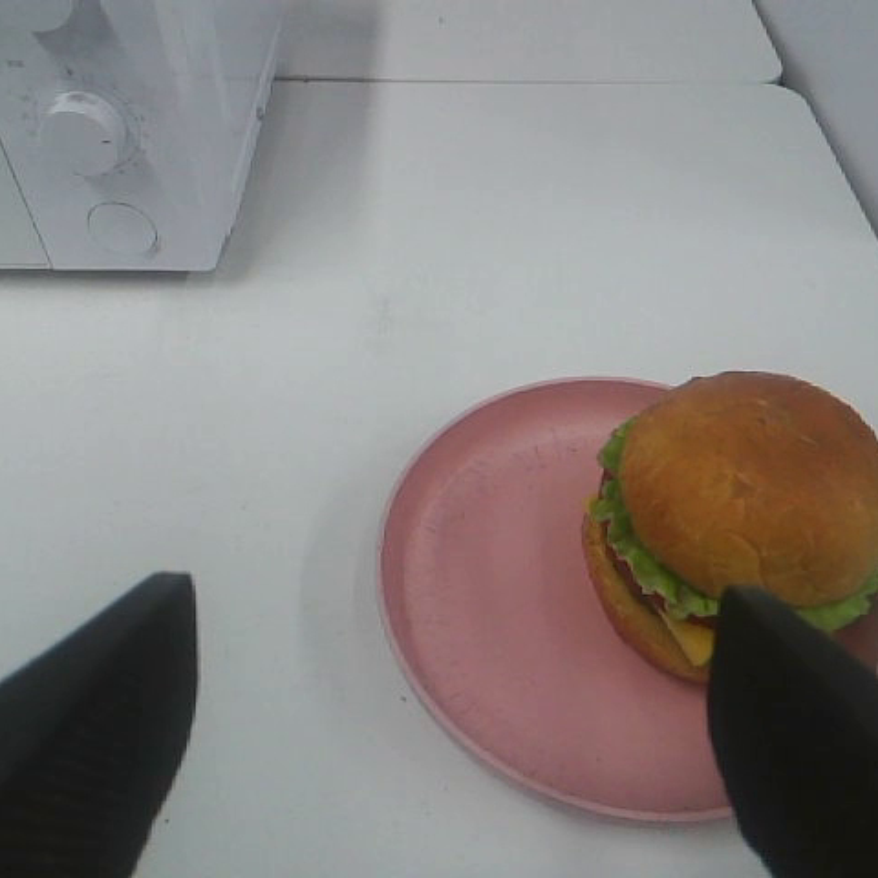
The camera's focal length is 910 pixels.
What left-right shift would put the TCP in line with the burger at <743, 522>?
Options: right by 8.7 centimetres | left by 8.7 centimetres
right by 8.7 centimetres
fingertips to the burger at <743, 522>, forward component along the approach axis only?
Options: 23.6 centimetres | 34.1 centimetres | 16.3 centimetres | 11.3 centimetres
16.3 centimetres
